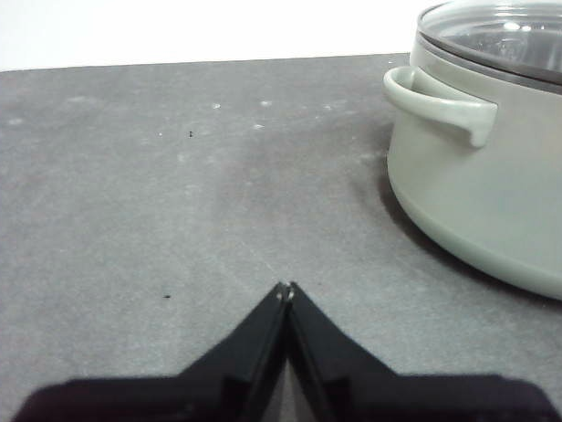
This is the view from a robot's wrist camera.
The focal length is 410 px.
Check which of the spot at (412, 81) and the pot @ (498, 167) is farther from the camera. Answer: The farther one is the spot at (412, 81).
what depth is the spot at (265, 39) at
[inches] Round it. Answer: I'd say 28 in.
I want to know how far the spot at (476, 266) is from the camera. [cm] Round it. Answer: I'd estimate 27 cm.
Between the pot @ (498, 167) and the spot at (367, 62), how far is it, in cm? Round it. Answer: About 51 cm, straight-line.
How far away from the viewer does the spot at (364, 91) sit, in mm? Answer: 578 mm.
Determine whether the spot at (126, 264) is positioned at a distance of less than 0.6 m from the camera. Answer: Yes
